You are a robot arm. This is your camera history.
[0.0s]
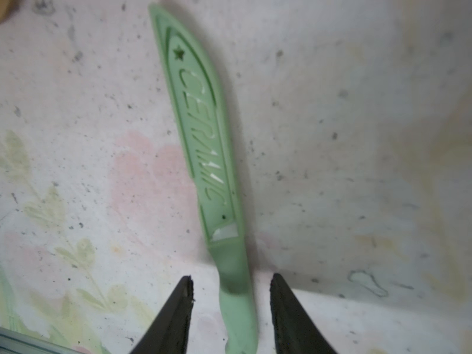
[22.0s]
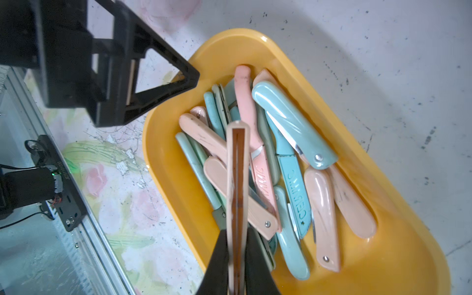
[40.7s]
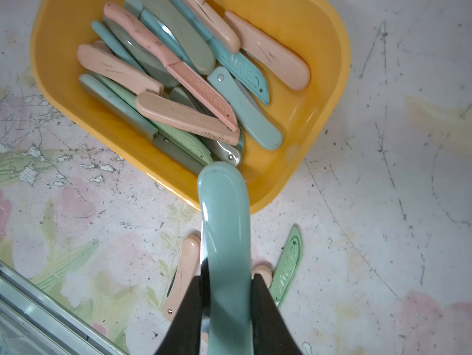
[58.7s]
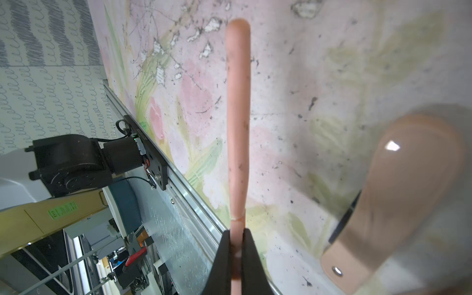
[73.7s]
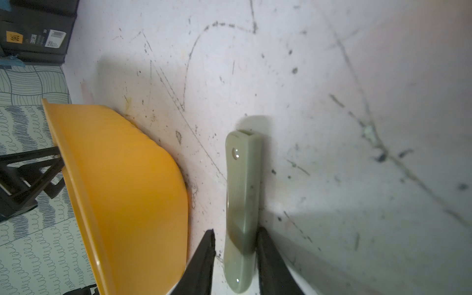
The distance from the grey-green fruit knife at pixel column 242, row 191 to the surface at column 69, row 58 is 52.6 cm.
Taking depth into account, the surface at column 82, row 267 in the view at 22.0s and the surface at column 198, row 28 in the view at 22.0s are 47.1 cm apart.
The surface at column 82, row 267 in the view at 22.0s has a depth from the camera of 33.4 cm.
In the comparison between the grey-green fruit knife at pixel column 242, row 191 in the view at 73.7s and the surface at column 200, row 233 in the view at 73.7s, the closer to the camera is the grey-green fruit knife at pixel column 242, row 191 in the view at 73.7s.
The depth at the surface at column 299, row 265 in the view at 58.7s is 13.1 cm.
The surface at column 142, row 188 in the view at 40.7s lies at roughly 22.8 cm from the camera.
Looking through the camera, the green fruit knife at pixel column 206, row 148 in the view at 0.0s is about 7.4 cm away.
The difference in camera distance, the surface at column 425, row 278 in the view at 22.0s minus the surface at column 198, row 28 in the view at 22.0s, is -11.2 cm.
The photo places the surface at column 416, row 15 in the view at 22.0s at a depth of 14.2 cm.
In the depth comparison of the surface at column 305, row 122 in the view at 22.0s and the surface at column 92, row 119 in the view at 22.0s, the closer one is the surface at column 92, row 119 in the view at 22.0s.
